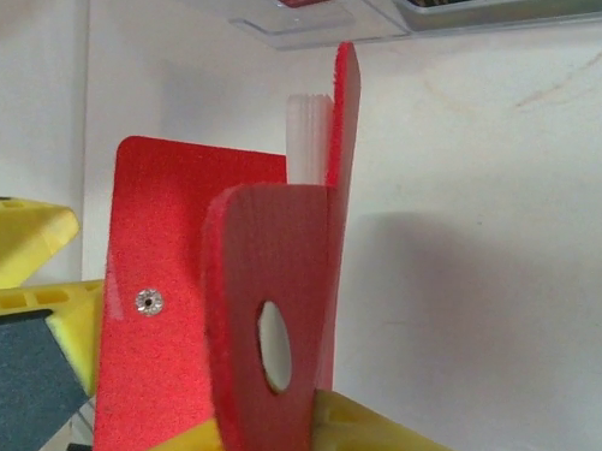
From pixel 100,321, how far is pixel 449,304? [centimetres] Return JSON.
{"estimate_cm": 12.0}
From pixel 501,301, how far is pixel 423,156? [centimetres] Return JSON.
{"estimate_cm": 5.9}
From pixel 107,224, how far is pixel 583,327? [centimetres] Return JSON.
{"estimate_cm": 51.7}
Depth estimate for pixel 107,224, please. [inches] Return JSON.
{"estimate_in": 21.5}
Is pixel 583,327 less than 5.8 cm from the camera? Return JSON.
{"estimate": false}
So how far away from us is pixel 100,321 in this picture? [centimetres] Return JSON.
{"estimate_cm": 15.8}
